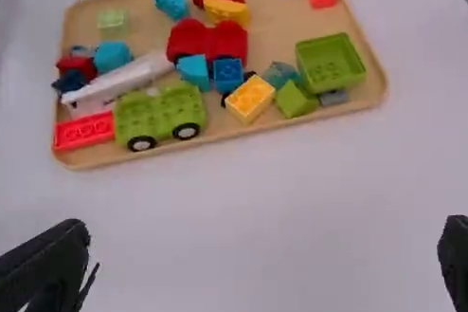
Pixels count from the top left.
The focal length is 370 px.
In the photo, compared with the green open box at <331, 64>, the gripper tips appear lower.
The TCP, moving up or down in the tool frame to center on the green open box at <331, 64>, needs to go 0.076 m down.
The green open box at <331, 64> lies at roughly 0.428 m from the camera.
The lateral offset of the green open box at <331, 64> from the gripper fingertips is 0.075 m to the right.
